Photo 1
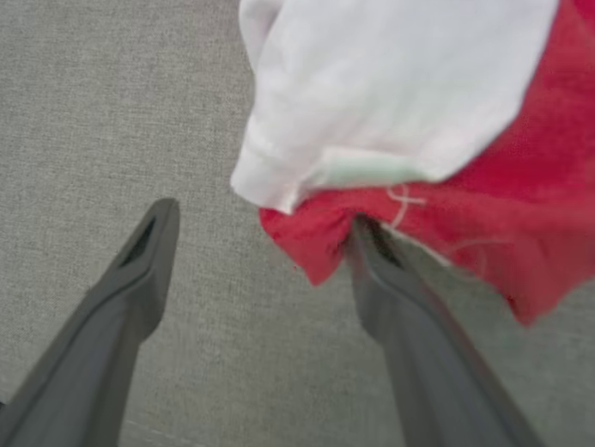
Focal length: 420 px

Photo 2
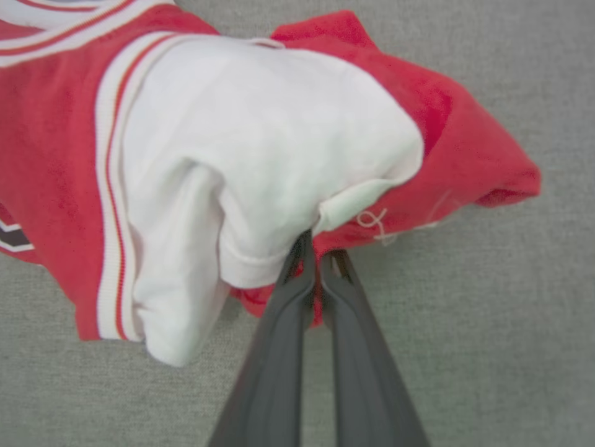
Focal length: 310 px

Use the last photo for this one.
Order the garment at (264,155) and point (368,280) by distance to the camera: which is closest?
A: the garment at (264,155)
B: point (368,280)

A

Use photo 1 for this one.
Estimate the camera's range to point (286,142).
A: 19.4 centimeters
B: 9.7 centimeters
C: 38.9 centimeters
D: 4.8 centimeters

B

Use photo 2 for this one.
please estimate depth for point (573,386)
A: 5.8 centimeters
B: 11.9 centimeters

B

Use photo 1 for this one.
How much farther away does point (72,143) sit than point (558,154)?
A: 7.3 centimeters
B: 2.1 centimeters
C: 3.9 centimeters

A

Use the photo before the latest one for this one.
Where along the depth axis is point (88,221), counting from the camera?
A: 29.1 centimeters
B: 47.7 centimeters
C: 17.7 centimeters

C

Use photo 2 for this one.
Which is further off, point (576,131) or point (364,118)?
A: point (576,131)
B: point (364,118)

A

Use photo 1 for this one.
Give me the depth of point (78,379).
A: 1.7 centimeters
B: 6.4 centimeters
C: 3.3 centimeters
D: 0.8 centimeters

B

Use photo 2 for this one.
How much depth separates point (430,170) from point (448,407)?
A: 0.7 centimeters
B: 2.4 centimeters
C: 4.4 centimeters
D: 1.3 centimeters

B

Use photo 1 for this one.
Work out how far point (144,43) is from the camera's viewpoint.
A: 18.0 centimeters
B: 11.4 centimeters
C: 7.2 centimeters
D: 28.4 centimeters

A

